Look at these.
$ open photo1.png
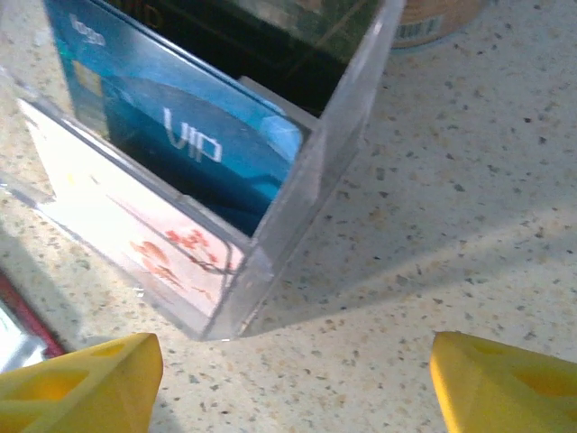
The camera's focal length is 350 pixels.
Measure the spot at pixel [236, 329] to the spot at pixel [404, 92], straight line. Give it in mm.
111 mm
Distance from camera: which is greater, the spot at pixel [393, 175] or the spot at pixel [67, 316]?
the spot at pixel [67, 316]
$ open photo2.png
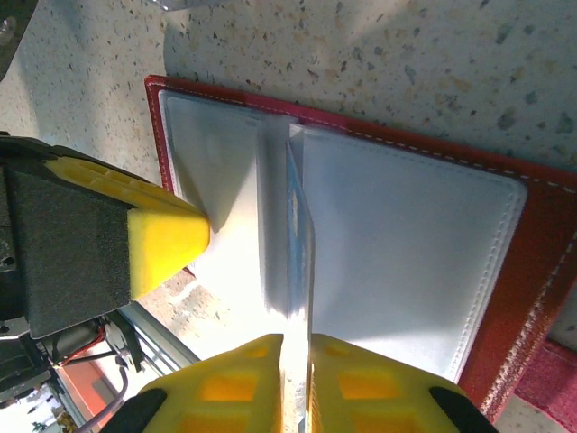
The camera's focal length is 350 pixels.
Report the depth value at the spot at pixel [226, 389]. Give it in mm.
71 mm
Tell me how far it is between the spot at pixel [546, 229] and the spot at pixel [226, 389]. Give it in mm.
72 mm
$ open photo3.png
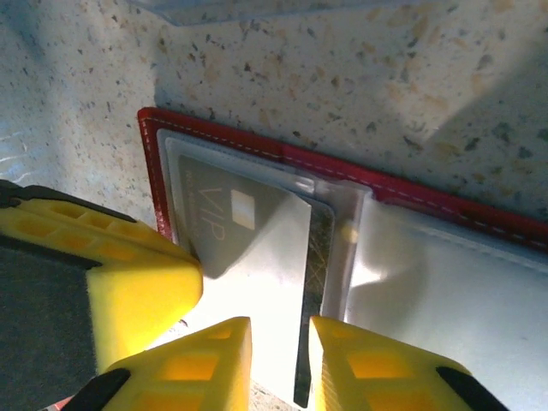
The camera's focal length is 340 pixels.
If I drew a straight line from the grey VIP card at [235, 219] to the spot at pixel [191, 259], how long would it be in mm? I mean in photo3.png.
29 mm
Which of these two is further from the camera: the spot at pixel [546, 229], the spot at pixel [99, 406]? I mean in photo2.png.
the spot at pixel [99, 406]
